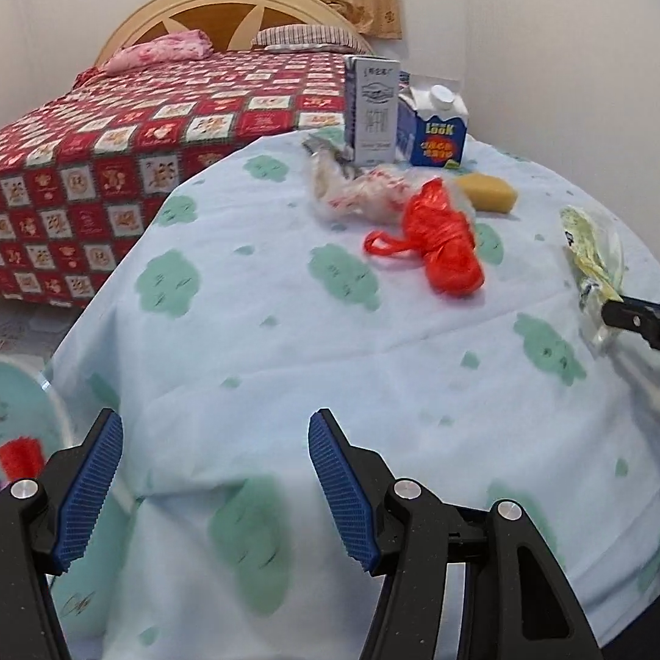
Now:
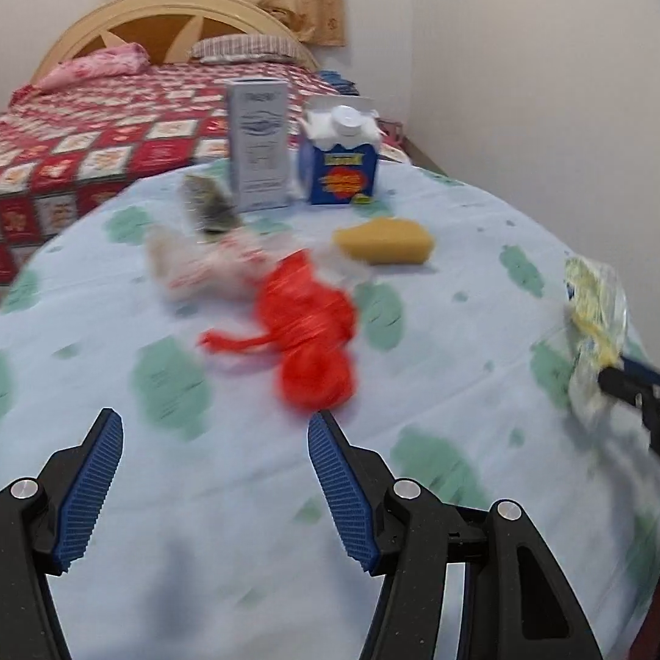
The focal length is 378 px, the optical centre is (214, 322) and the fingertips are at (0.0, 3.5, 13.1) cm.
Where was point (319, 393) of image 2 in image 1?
[464, 274]
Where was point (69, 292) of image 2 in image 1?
[228, 211]
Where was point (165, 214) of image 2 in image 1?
[294, 162]
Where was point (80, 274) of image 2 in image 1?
[233, 200]
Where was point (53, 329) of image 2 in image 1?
[223, 235]
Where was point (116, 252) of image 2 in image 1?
[262, 185]
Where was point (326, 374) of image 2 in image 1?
[468, 262]
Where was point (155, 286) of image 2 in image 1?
[309, 209]
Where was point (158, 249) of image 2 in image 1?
[320, 175]
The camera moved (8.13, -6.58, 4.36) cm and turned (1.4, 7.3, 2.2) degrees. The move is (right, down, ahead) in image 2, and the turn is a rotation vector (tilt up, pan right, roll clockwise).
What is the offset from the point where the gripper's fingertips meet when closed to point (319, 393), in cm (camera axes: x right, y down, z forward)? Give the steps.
Match in image 1: (464, 274)
Lens distortion: too large to triangulate
Depth ≈ 17.8 cm
Right of the camera ≈ 5.2 cm
Down from the camera ≈ 3.5 cm
From the fingertips = (right, down, depth) - fingertips = (5.2, 3.5, 17.8) - (0.0, 3.5, 13.1) = (5.2, 0.0, 4.7) cm
Between the fingers? no
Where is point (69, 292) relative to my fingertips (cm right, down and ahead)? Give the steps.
Match in image 1: (228, 211)
Lens distortion: too large to triangulate
Depth ≈ 27.7 cm
Right of the camera ≈ -11.2 cm
Down from the camera ≈ -2.3 cm
From the fingertips = (right, down, depth) - fingertips = (-11.2, -2.3, 27.7) - (0.0, 3.5, 13.1) = (-11.2, -5.8, 14.6) cm
Between the fingers? no
